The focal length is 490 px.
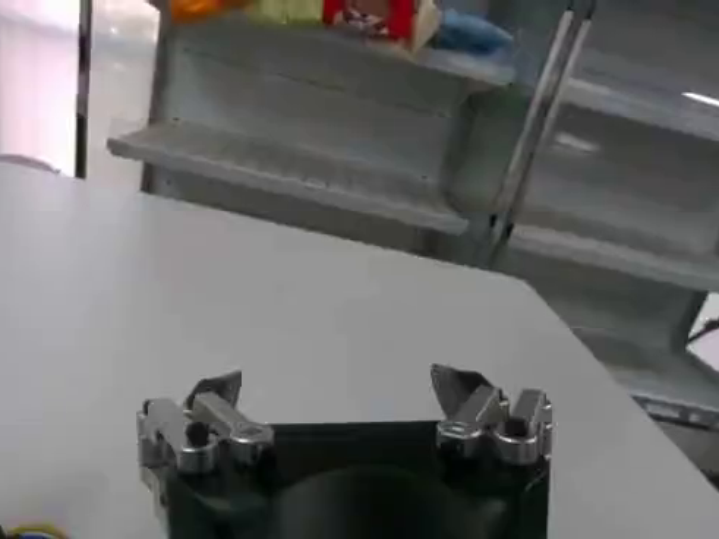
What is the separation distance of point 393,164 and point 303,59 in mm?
410

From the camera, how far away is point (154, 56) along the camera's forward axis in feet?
5.013

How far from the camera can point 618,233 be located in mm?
1572

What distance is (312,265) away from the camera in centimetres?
55.5

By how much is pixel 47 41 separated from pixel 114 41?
0.808ft

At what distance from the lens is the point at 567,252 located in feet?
4.192

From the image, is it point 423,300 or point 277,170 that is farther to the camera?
point 277,170

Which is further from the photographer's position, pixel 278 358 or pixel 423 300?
pixel 423 300

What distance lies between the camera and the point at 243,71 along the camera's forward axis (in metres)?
1.418

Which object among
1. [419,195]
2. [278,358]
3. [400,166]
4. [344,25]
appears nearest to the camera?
[278,358]

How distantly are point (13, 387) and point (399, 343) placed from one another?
0.964ft

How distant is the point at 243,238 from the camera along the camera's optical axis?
1.896 ft

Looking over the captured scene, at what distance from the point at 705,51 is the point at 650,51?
0.524 ft

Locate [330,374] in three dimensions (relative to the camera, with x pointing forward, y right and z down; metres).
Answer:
(0.367, -0.023, 0.080)

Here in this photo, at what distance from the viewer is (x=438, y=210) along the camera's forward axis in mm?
1290

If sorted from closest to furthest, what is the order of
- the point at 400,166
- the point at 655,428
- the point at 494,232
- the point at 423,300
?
the point at 655,428
the point at 423,300
the point at 494,232
the point at 400,166

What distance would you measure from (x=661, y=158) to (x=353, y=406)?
160.5 cm

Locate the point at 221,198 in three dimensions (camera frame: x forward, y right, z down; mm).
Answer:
(1530, -442, -227)

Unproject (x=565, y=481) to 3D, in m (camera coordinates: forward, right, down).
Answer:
(0.325, 0.136, 0.140)

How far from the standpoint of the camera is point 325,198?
118.5cm

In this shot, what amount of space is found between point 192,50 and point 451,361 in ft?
4.349

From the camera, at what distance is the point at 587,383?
0.467 meters
